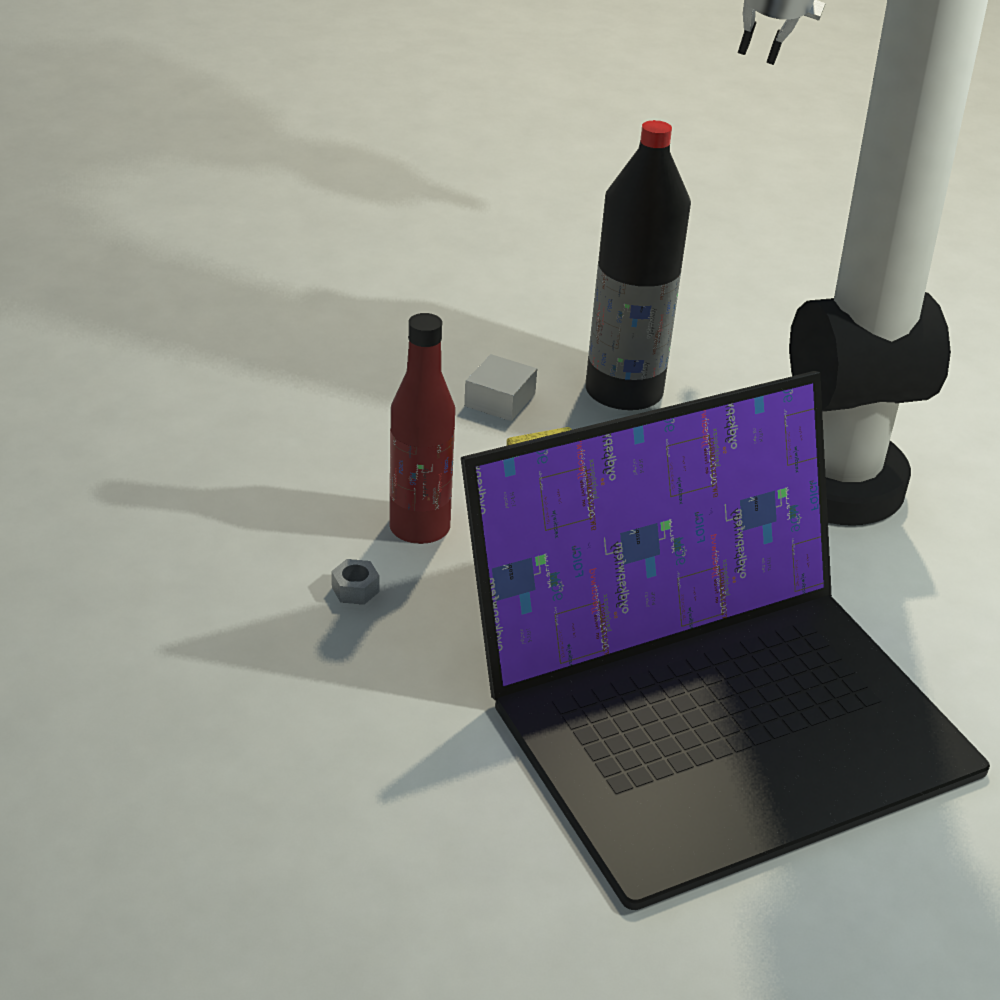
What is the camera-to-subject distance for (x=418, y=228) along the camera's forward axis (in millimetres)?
1971

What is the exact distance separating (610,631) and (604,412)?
394mm

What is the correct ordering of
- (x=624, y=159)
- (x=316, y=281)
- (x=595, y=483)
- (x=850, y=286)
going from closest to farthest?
(x=595, y=483) → (x=850, y=286) → (x=316, y=281) → (x=624, y=159)

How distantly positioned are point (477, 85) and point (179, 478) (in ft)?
3.456

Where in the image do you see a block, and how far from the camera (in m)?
(500, 387), 1.632 m

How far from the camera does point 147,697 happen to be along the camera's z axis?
4.247ft

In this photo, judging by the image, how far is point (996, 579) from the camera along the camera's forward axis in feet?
4.846

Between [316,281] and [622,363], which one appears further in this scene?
[316,281]

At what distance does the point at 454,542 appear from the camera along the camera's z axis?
4.847 feet

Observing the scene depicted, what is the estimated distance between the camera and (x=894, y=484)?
153.1 centimetres

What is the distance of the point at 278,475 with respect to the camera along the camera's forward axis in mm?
1546

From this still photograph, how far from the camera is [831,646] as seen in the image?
137.2cm

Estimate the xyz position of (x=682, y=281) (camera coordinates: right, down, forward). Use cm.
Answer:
(22.7, -27.1, 190.0)

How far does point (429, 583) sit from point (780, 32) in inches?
27.41

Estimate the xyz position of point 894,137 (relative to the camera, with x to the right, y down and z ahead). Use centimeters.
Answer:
(34.2, -31.4, 132.5)

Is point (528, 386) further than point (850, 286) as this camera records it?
Yes

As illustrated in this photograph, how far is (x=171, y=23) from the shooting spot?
2.471 m

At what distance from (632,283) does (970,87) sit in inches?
45.09

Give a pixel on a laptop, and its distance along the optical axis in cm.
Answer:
(692,641), 136.7 cm
